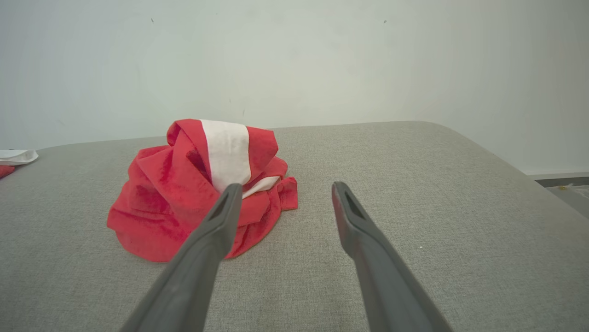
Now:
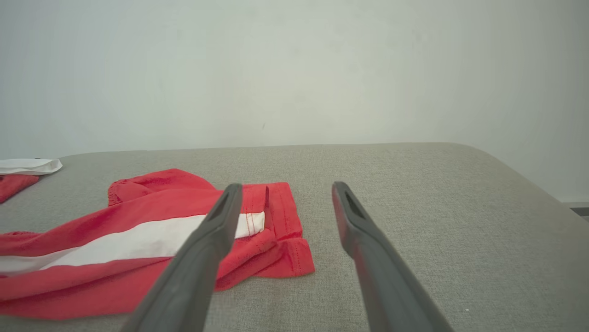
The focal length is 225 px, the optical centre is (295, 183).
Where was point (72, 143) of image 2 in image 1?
[45, 138]
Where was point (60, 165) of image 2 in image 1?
[35, 155]
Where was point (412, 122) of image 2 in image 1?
[383, 104]
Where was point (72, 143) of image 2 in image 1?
[44, 138]
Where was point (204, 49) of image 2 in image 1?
[178, 36]
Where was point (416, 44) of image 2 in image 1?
[383, 29]
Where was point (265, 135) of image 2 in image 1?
[244, 121]
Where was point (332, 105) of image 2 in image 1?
[307, 90]
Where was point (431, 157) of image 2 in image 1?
[398, 132]
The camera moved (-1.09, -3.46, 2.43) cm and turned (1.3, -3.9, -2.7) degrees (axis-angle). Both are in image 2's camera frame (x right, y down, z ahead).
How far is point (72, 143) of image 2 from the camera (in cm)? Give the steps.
Same point in image 1: (44, 138)
Lens distortion: too large to triangulate
Depth: about 74.8 cm
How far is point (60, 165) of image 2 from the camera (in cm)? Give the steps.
Same point in image 1: (35, 155)
Lens distortion: too large to triangulate
Depth: about 46.6 cm
